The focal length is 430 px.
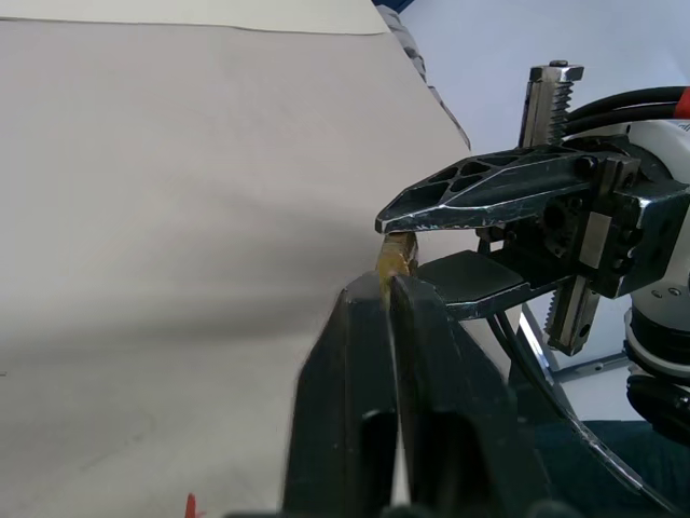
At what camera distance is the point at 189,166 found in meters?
0.23

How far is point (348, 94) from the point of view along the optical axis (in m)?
0.42

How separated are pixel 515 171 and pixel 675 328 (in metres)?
0.19

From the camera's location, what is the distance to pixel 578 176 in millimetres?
140

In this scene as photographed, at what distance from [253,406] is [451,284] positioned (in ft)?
0.36

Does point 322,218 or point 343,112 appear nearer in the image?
point 322,218

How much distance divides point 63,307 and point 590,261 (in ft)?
0.64

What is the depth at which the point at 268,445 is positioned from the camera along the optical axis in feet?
0.63

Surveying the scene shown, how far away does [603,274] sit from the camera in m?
0.15

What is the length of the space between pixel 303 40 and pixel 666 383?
0.41 metres

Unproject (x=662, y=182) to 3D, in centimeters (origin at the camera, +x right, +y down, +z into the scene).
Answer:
(10.8, -2.6, 14.3)

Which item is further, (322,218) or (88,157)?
(322,218)

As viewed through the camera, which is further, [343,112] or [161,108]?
[343,112]

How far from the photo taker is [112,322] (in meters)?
0.17

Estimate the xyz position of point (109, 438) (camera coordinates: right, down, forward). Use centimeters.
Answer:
(-8.3, 6.3, 14.8)

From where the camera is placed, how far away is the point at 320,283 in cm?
26.5

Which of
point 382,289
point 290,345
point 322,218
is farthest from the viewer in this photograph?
point 322,218

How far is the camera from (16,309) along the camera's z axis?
0.480 ft

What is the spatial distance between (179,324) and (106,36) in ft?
0.56

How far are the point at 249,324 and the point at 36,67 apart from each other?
15.6 centimetres

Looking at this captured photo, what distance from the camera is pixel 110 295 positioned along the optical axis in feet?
0.56

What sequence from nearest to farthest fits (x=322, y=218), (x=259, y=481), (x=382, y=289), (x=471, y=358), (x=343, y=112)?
(x=471, y=358), (x=382, y=289), (x=259, y=481), (x=322, y=218), (x=343, y=112)

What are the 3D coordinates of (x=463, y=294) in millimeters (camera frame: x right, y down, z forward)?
(39, 11, 142)
